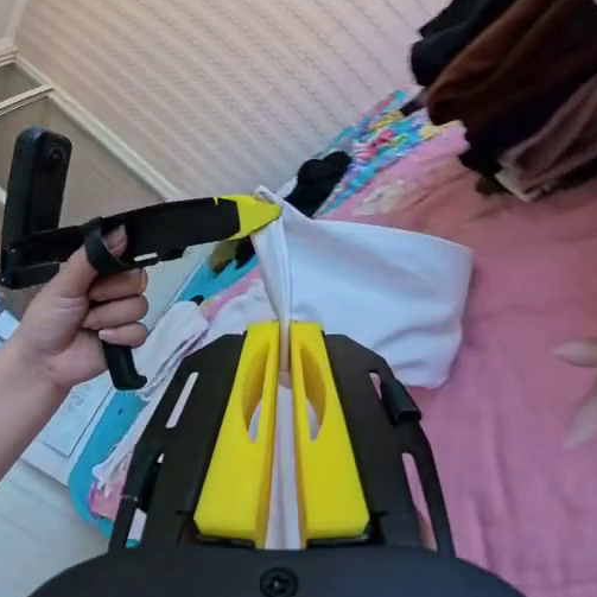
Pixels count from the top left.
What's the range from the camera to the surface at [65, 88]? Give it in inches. 66.5 inches
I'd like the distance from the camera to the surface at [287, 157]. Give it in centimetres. 185.2 centimetres
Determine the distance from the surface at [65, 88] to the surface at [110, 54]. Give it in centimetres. 46.1 centimetres
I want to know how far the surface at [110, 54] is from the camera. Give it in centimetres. 155.0 centimetres
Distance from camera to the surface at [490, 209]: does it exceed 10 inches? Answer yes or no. yes
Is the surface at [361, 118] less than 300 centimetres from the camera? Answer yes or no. yes
